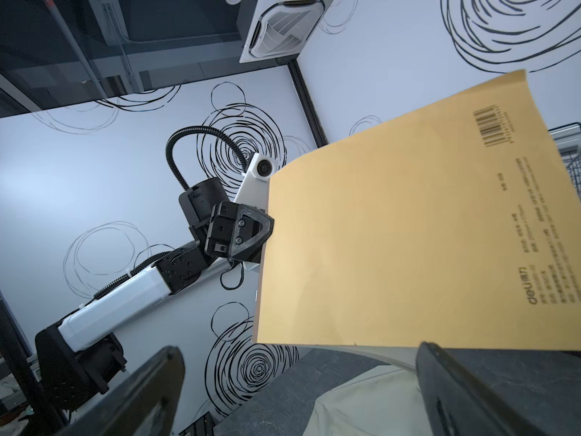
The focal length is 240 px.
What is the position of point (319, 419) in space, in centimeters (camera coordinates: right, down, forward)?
(6.6, 42.7, 55.3)

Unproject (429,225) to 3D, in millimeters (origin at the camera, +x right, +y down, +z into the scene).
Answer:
(99, 5, 169)

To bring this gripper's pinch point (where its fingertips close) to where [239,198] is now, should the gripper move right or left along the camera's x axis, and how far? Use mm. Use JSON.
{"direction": "left", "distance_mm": 73}

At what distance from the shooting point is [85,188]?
2.267 ft

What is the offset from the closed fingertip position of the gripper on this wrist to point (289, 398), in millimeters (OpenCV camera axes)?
(-6, 427, 599)

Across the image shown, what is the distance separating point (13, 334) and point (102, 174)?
408mm

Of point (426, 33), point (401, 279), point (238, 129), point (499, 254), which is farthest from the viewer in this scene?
point (238, 129)

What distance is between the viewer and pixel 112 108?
723 mm

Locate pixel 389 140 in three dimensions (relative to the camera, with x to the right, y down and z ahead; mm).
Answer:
(87, -63, 209)

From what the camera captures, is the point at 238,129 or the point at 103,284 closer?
the point at 103,284

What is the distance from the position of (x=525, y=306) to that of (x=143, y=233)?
32.55 inches

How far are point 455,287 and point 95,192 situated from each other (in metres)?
0.854

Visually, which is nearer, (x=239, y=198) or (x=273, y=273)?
(x=273, y=273)

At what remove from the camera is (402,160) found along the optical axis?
19.7 centimetres

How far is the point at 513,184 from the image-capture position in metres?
0.149

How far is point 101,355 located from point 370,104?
0.837 meters

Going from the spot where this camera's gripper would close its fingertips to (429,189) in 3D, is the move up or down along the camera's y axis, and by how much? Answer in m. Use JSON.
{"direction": "up", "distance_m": 0.070}

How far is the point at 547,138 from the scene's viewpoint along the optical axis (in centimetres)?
14.8

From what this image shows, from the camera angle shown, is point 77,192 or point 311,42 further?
point 311,42

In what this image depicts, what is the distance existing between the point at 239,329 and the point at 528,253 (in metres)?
0.831

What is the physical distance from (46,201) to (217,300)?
0.516 meters

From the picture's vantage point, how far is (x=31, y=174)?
2.140 ft

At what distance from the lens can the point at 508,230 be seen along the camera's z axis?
14.3 cm

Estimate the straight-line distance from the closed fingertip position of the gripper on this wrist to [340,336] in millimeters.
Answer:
105

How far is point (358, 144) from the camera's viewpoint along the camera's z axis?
0.225m

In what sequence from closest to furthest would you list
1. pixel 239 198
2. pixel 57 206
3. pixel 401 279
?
pixel 401 279 < pixel 239 198 < pixel 57 206

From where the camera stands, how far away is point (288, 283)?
0.748 ft
